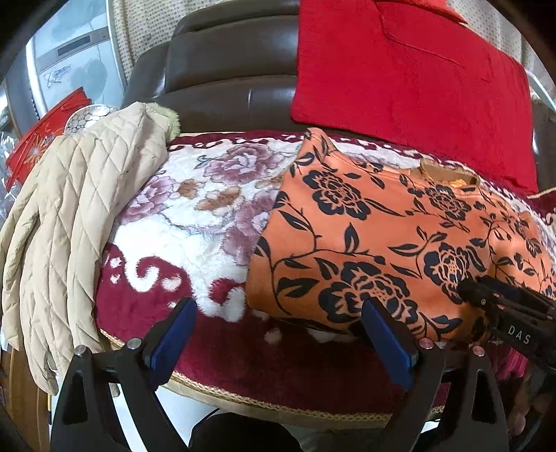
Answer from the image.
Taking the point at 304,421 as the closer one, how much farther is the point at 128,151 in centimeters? 14.9
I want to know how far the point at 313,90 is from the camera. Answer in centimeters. 39.4
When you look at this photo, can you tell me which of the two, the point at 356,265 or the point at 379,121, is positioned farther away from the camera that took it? point at 379,121
